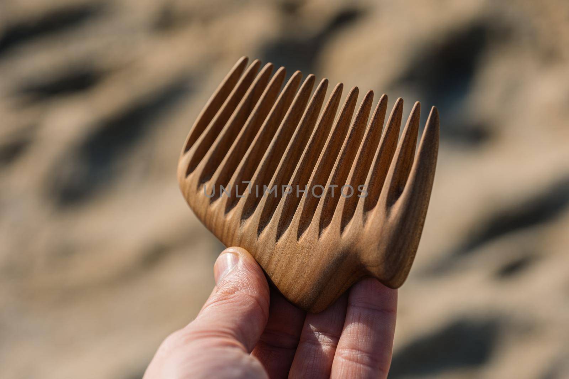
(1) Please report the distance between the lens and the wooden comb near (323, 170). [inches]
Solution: Estimated at 10.5 inches.
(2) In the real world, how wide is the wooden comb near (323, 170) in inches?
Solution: Close to 3.9 inches.
